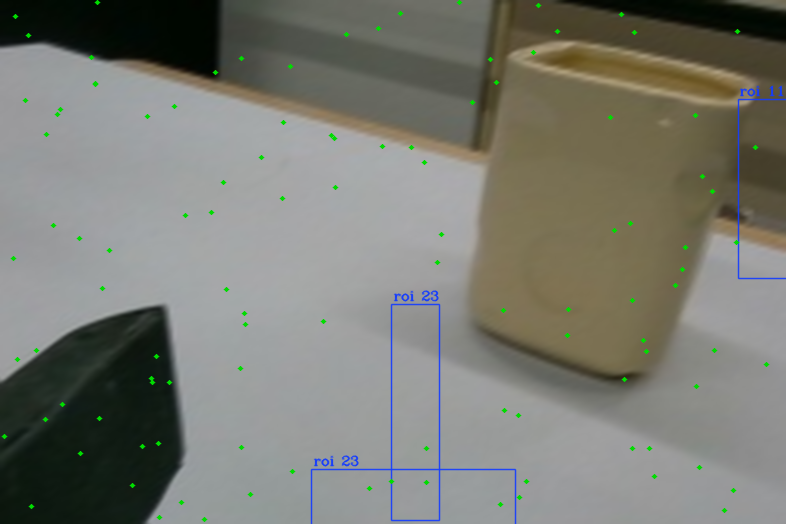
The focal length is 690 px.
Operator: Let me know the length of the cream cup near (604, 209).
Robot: 5.2 inches.
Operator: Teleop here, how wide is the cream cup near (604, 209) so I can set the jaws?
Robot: 3.1 inches.
